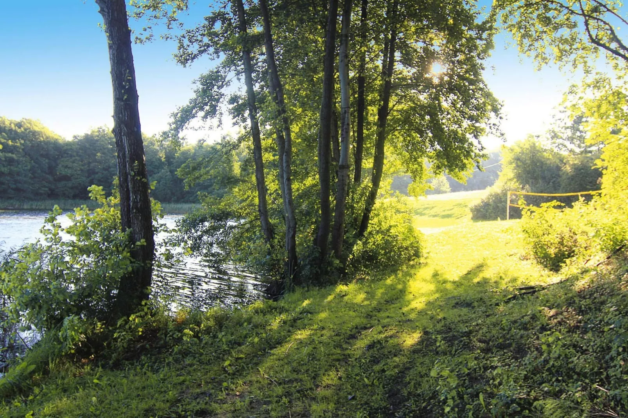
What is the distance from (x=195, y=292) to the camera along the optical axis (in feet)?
35.3

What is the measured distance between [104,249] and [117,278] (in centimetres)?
63

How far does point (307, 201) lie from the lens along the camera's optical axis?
10.5 m

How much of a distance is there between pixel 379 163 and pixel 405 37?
3.66 meters

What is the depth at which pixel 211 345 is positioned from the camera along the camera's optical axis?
5.16m

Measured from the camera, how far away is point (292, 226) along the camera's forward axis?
30.6 feet

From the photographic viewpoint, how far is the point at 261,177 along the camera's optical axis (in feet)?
37.4

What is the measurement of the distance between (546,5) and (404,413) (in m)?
11.1

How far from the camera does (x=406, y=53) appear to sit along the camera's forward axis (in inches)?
432

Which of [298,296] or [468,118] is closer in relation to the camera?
[298,296]

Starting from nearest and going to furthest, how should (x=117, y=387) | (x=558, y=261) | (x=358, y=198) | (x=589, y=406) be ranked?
(x=589, y=406)
(x=117, y=387)
(x=558, y=261)
(x=358, y=198)

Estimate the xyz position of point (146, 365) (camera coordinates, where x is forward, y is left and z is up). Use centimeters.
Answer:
(461, 206, -192)

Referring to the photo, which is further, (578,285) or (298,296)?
(298,296)

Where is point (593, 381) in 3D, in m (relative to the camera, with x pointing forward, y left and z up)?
(2.76, -2.06, -1.27)

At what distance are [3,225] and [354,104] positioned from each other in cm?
2354

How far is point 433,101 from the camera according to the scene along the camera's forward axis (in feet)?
37.7

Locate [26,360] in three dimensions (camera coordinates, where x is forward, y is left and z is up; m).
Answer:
(4.64, 3.56, -1.87)

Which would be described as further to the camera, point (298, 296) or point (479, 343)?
point (298, 296)

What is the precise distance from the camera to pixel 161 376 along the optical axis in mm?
4273

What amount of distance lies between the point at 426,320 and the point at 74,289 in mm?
4970

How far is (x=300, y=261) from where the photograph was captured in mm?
9461

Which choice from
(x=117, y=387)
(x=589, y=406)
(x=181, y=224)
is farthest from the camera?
(x=181, y=224)

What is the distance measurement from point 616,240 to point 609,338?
402cm
